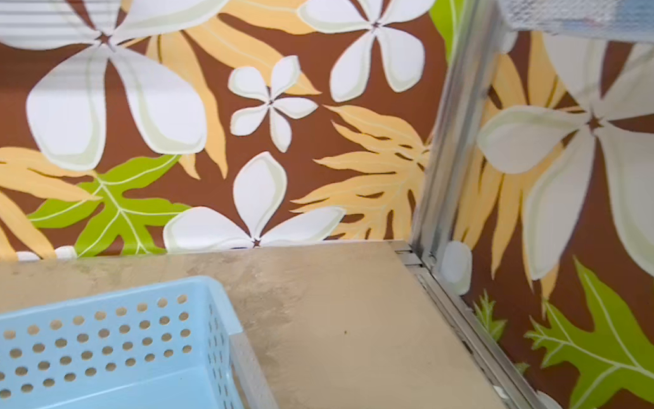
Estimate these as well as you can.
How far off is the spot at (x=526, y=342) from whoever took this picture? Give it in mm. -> Around 456 mm.
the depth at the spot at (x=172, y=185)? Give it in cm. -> Maybe 47.9 cm.
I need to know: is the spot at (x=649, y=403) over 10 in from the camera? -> yep
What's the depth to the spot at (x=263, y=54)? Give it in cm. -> 45.0 cm or so.
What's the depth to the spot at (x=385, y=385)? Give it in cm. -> It's about 35.4 cm away.
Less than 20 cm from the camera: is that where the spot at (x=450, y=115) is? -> nope
